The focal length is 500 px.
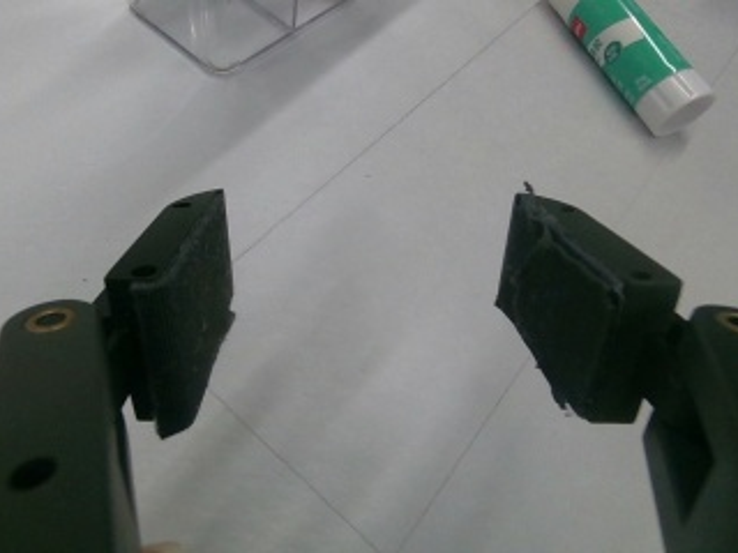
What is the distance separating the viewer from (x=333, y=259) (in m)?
0.17

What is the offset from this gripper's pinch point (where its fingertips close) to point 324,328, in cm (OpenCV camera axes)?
(-1.1, 2.1, 4.9)

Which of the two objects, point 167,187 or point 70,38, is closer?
point 167,187

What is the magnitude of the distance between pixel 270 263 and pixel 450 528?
0.310 ft

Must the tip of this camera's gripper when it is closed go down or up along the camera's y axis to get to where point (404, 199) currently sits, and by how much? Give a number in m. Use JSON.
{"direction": "up", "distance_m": 0.024}

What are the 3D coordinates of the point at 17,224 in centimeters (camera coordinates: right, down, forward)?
(-11.2, -1.7, 15.1)

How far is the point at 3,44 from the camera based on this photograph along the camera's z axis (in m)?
0.18

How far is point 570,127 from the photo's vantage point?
8.70 inches

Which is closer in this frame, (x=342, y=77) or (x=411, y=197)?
(x=411, y=197)

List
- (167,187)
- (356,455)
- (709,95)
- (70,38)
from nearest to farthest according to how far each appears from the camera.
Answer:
(356,455) → (167,187) → (70,38) → (709,95)

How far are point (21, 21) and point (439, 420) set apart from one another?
21.8cm

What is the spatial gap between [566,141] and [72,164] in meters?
0.19

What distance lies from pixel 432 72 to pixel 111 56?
0.432 ft

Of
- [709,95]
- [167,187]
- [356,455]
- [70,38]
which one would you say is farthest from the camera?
[709,95]

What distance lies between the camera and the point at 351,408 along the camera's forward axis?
0.483 feet

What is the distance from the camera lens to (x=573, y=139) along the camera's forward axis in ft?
0.71

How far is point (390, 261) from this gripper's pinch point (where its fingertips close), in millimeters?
65

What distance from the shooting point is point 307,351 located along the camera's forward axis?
15.2 cm

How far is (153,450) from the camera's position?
0.13 metres

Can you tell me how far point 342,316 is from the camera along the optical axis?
0.524ft

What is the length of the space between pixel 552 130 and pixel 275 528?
18.7cm

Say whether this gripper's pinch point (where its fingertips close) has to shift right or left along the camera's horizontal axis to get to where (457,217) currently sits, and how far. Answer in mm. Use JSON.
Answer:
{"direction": "right", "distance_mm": 35}

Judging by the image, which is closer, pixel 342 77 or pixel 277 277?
pixel 277 277

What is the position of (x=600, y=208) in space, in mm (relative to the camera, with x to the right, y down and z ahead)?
(91, -27, 203)

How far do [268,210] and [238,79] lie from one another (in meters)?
0.06

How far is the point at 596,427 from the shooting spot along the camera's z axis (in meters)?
0.16

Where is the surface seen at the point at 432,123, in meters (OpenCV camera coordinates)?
(0.025, -0.062, 0.206)
